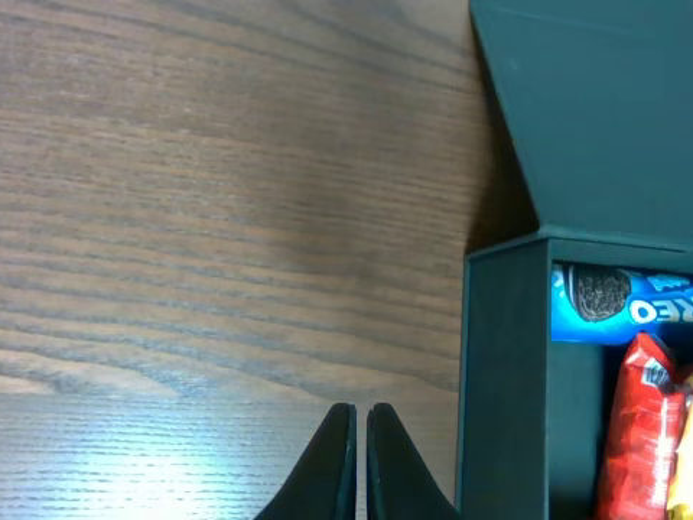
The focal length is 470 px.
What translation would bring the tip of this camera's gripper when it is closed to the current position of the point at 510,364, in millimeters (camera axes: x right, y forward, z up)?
(78, 131, -17)

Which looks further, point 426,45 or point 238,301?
point 426,45

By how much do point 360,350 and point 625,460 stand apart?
0.163 m

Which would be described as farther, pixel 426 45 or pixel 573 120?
pixel 426 45

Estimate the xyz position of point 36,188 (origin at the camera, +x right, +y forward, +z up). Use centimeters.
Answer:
(-16.0, 24.5, 3.7)

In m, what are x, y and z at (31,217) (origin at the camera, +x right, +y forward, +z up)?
(-0.162, 0.243, 0.022)

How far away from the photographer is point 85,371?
240 millimetres

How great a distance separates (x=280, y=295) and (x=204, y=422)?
7.8 cm

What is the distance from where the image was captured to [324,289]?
267 mm

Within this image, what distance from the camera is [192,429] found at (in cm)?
24.7

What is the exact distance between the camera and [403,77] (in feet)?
0.951

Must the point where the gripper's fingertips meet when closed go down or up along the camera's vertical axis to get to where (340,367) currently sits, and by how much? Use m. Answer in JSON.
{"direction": "down", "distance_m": 0.027}

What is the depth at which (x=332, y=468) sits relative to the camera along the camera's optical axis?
0.067m

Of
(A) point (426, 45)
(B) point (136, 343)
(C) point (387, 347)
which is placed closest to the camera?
(B) point (136, 343)

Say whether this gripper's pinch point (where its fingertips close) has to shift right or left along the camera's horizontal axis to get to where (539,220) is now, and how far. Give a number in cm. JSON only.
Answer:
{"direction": "right", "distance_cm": 8.5}

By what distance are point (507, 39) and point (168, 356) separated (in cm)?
27.6

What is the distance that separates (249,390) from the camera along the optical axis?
0.254 m

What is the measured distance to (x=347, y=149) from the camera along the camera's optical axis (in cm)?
27.8

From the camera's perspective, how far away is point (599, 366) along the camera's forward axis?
0.292m

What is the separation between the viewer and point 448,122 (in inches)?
11.51

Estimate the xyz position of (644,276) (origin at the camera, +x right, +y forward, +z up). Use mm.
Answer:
(172, 264, -10)

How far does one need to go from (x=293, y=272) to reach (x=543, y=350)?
135 millimetres

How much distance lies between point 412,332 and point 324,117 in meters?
0.137

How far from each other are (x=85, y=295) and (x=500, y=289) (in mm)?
214

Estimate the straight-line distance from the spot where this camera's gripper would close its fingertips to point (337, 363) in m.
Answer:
0.171

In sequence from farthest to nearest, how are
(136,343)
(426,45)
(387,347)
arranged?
1. (426,45)
2. (387,347)
3. (136,343)

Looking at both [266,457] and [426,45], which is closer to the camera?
[266,457]
